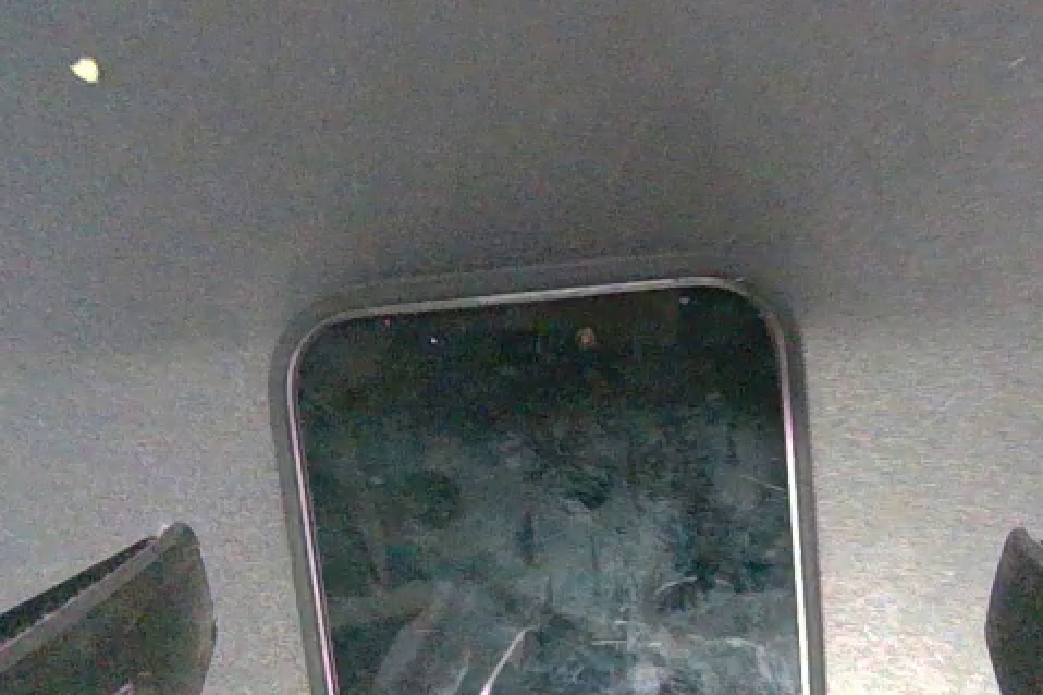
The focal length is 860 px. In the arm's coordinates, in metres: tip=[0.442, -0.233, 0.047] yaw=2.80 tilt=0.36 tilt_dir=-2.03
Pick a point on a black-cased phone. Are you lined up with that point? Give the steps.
Black-cased phone: pixel (549, 523)
Going straight down, the gripper lands at: (592, 488)
Gap right in the picture: about -0.007 m
Gap up in the picture: about -0.006 m
Picture right, in the arm's axes = (cos(yaw), sin(yaw)) = (cos(2.80), sin(2.80)) = (-0.942, 0.335)
Picture up, in the arm's axes = (-sin(yaw), cos(yaw)) = (-0.335, -0.942)
Move = gap right * picture right + gap up * picture up = -0.007 * (-0.942, 0.335) + (-0.006) * (-0.335, -0.942) = (0.009, 0.003) m
New position = tip + move = (0.442, -0.233) + (0.009, 0.003) = (0.451, -0.230) m
Length of the move = sqrt(0.009^2 + 0.003^2) = 0.009 m
Lined up (within 0.02 m)? 0.009 < 0.02, so yes
